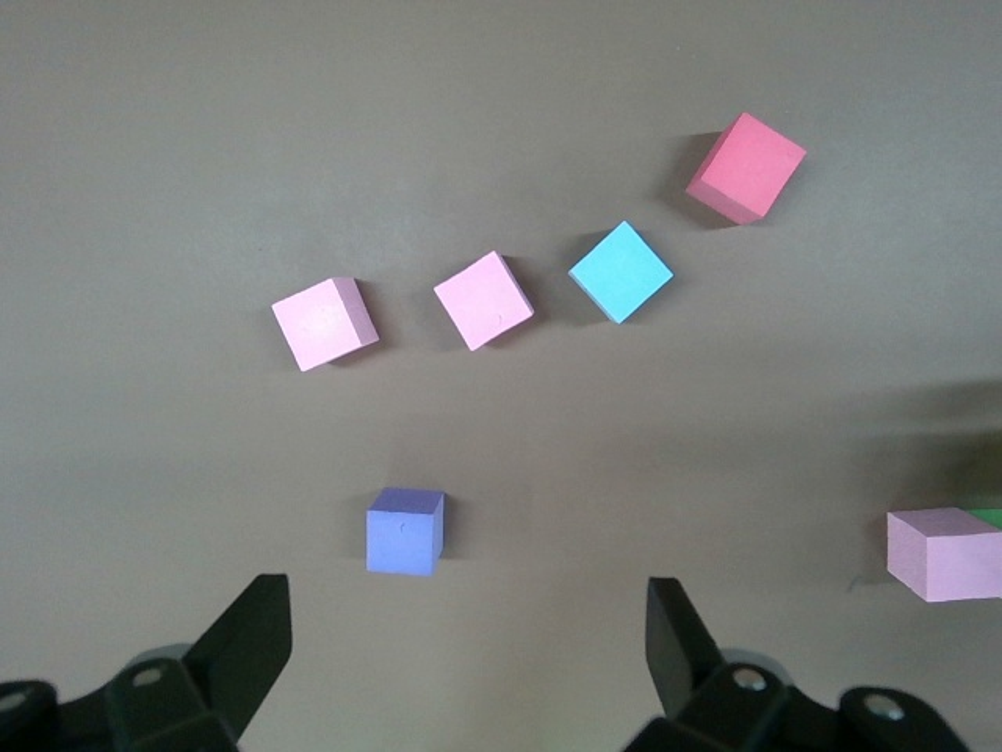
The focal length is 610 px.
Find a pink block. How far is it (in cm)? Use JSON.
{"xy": [753, 160], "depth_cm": 47.4}
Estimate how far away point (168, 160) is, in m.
0.564
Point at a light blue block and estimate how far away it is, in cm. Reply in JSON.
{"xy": [620, 273], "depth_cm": 49.3}
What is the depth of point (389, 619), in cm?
62.2
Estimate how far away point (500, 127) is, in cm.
54.1
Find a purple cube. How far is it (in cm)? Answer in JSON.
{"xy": [944, 552], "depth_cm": 50.9}
